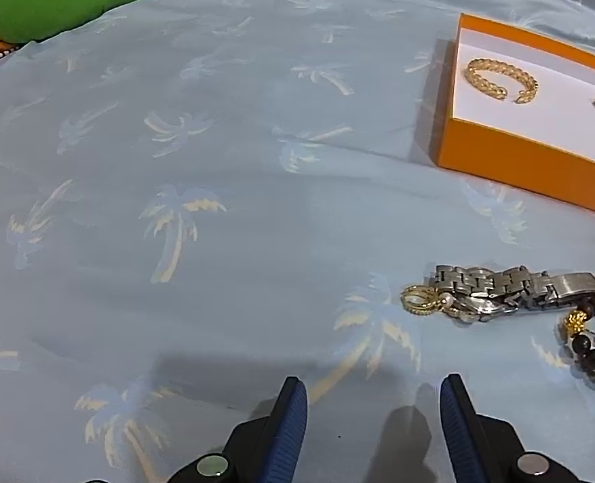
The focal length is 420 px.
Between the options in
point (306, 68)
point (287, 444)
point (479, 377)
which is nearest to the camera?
point (287, 444)

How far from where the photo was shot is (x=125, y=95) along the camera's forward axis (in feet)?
0.90

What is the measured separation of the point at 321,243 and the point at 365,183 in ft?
0.14

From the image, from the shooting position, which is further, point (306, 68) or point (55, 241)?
point (306, 68)

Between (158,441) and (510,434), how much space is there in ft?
0.35

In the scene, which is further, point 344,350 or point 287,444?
point 344,350

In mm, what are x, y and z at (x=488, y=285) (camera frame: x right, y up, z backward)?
(75, -17, -151)

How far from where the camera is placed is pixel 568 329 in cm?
13.5

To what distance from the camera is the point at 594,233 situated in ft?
0.58

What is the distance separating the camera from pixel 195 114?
0.25 m

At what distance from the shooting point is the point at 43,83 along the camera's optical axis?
1.028 ft

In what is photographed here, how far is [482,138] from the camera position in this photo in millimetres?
188

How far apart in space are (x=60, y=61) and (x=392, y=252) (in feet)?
1.25

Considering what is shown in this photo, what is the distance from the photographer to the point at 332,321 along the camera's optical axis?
0.492ft

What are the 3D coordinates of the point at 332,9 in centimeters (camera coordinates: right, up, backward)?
(2.6, 24.3, -38.7)

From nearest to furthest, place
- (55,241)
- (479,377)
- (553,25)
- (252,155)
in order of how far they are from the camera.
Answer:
1. (479,377)
2. (55,241)
3. (252,155)
4. (553,25)

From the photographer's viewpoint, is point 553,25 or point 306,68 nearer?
point 306,68

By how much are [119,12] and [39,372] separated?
1.419ft

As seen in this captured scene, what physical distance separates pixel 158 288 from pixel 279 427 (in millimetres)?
92

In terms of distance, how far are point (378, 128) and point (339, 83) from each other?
6.0 centimetres

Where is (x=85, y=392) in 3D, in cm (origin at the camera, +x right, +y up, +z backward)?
(-8.1, -5.3, -13.4)

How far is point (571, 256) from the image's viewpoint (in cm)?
16.7

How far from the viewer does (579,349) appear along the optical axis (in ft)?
0.42
